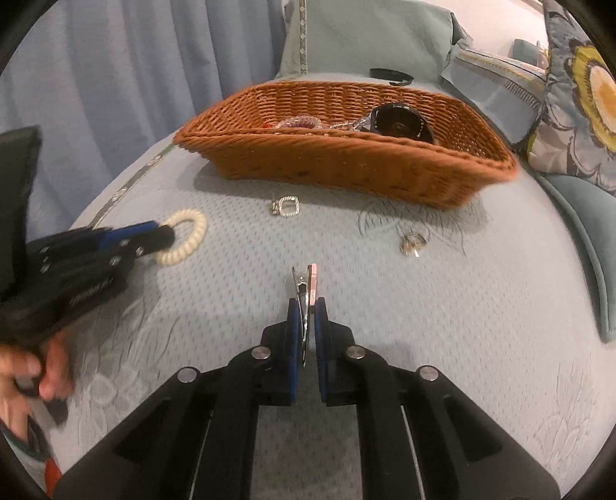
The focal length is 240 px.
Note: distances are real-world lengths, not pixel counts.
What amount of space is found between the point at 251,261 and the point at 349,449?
0.13 m

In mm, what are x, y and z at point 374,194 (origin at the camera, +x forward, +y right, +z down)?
(187, 56, -45)

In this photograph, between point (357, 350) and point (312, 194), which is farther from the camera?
point (312, 194)

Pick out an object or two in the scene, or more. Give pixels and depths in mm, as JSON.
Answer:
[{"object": "silver square earring", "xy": [286, 205], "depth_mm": 187}, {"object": "black watch", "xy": [400, 123], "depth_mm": 190}, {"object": "wicker basket", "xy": [346, 165], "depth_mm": 163}, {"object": "bedspread", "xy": [462, 327], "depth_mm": 110}, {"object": "hair clip", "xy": [307, 287], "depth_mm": 130}]

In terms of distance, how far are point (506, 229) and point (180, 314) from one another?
0.27m

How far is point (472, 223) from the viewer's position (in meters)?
0.16

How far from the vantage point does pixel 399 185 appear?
6.48 inches

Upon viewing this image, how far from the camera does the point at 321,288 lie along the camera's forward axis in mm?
137

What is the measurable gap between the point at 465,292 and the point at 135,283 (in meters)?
0.24

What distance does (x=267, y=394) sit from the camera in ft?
0.21

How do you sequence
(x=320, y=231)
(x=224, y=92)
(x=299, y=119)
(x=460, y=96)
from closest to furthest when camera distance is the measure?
(x=320, y=231)
(x=299, y=119)
(x=460, y=96)
(x=224, y=92)

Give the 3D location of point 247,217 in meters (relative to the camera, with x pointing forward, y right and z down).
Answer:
(0.183, -0.047, -0.025)

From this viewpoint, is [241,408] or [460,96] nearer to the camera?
[241,408]

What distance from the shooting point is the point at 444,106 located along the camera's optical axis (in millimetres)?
216

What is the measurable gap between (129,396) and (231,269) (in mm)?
115

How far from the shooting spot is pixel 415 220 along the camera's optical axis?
0.17 metres

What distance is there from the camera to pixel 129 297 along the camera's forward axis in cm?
14.3

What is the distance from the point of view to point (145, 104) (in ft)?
1.40
